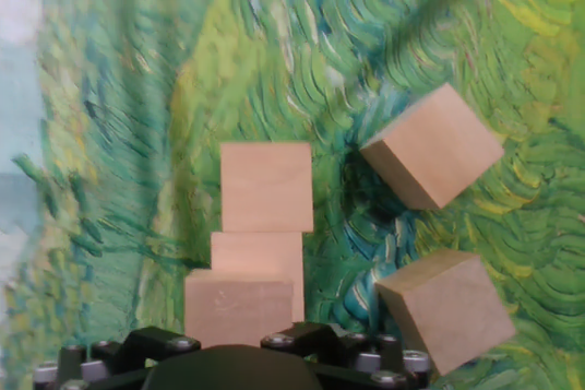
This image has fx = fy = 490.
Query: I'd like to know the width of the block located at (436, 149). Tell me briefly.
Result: I'd put it at 2.9 in.
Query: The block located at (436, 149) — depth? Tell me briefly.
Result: About 12.8 in.
